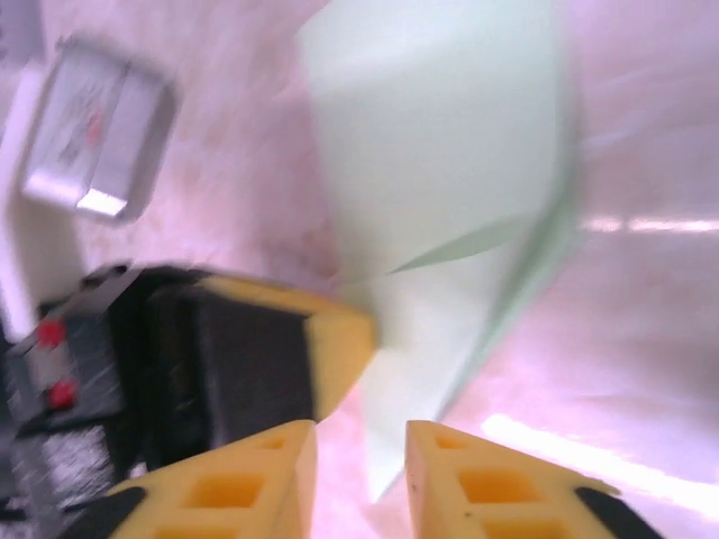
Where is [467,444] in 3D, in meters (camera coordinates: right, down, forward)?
(0.019, 0.030, 0.077)

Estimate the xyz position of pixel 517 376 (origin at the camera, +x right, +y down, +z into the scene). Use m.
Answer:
(0.047, 0.030, 0.130)

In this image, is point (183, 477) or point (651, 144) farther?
point (651, 144)

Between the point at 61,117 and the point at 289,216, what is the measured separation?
109 mm

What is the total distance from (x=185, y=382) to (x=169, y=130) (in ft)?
0.223

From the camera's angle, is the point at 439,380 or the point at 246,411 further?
the point at 439,380

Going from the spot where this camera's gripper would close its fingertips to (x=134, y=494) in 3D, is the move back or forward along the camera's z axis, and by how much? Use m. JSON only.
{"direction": "back", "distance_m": 0.031}

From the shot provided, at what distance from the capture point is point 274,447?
0.079 m

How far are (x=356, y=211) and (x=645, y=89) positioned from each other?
0.326ft

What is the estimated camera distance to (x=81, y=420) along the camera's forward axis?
3.94 inches

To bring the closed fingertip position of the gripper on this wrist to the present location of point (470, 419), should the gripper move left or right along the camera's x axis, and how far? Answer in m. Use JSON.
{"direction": "right", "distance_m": 0.035}

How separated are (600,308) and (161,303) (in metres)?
0.117

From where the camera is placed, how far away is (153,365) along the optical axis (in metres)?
0.119

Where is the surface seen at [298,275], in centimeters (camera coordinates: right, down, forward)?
(-2.8, 0.1, 20.3)

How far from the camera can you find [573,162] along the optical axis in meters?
0.113

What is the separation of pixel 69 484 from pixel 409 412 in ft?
0.347

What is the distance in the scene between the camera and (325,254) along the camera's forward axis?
0.615 feet

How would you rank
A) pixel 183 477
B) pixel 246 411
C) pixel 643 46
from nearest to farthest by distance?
pixel 183 477
pixel 643 46
pixel 246 411

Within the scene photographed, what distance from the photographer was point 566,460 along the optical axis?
0.401ft

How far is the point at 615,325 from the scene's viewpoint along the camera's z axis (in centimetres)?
11.0

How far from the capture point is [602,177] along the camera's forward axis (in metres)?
0.108

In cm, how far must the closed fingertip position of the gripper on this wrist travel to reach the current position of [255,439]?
2.4

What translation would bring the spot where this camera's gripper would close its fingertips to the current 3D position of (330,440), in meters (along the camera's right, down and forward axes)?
(-0.014, 0.040, 0.106)

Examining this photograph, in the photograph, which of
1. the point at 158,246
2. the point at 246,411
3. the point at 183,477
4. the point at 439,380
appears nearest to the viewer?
the point at 183,477

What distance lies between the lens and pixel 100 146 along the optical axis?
0.339 feet
